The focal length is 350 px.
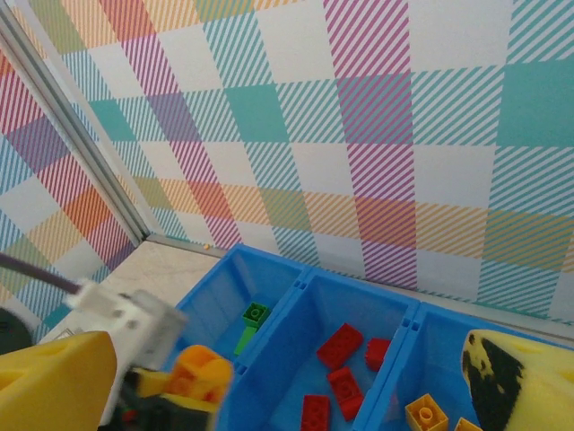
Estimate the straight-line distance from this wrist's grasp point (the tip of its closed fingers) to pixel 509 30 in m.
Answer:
0.365

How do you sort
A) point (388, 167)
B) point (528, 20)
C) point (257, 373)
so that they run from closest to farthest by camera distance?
point (528, 20) < point (257, 373) < point (388, 167)

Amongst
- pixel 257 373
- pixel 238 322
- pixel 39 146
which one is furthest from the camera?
pixel 39 146

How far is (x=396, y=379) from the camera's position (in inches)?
13.94

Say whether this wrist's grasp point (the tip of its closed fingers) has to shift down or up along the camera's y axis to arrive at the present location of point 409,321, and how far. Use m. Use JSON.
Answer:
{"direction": "down", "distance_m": 0.085}

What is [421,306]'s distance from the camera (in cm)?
41.2

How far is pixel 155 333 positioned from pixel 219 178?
44.8 cm

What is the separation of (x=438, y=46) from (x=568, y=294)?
14.36 inches

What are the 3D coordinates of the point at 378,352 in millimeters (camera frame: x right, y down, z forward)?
(127, 179, 464)

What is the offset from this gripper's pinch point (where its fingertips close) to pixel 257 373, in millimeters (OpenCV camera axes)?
(-32, 156, 334)

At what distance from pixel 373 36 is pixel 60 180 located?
0.701m

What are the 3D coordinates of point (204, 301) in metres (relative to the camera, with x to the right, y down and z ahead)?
(-0.120, 0.130, 0.544)

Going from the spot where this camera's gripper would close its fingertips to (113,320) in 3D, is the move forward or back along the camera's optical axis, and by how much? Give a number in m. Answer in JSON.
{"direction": "forward", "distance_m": 0.138}

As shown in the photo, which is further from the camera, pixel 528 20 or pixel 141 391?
pixel 528 20

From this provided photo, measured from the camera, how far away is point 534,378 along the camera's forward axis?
0.220 ft

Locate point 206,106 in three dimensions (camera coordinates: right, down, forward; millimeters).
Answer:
(-119, -172, 550)

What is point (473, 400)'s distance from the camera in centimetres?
8.9

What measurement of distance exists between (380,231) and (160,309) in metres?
0.391

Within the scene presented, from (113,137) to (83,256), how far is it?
0.971 feet

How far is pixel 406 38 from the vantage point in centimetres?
35.9

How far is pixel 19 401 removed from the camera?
0.204 feet

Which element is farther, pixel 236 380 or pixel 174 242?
pixel 174 242

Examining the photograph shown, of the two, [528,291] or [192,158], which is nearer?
[528,291]

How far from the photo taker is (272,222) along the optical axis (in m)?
0.659

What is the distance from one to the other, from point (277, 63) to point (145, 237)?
0.649m

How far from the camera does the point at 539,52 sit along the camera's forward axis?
0.317 metres

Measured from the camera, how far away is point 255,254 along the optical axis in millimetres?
561
